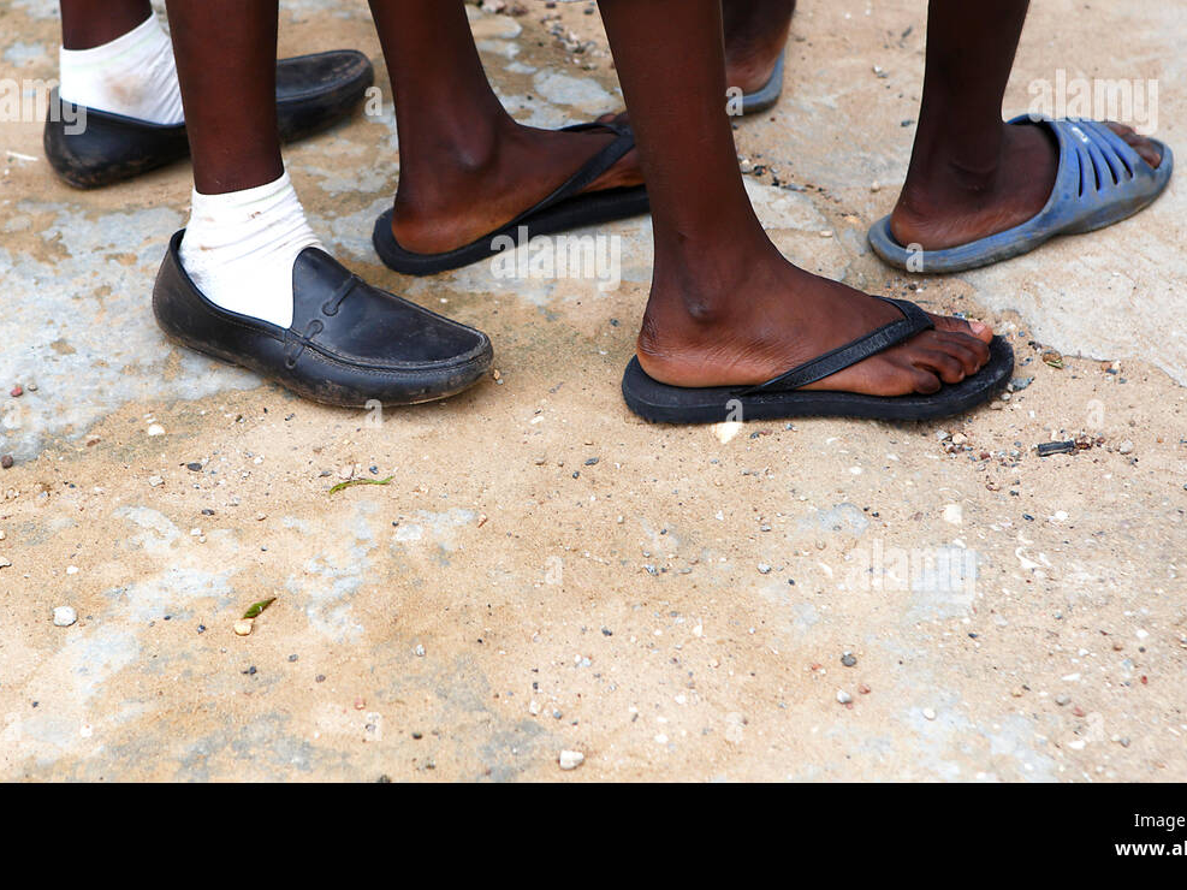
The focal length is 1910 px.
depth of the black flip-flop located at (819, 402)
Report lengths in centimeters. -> That's 123.9 centimeters.
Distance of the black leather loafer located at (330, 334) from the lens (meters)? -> Close to 1.258 meters.
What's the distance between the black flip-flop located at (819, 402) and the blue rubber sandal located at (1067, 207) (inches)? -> About 11.0 inches, straight-line.
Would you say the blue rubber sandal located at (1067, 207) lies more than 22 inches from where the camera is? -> Yes
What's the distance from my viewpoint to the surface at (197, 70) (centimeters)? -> Its depth is about 121.6 centimeters.
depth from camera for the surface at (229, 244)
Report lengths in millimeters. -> About 1260 millimeters.
